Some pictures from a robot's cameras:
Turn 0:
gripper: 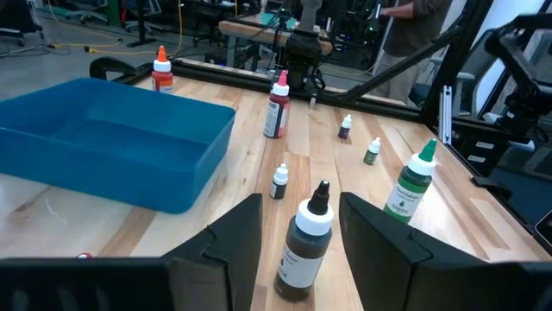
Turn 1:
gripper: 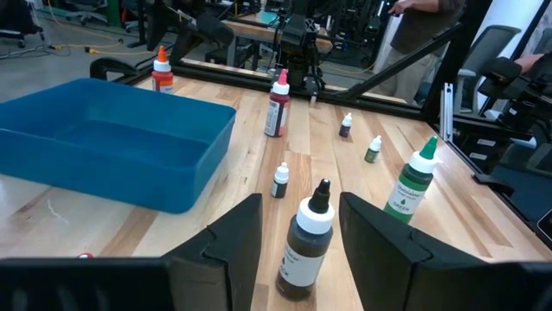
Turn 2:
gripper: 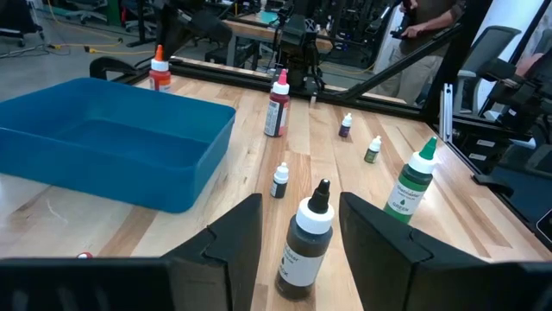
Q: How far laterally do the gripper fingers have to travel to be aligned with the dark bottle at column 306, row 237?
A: Right 1.1 cm
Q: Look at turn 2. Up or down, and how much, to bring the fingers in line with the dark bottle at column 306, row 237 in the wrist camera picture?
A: Down 7.4 cm
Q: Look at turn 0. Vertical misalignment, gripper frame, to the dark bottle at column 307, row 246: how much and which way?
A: Down 8.1 cm
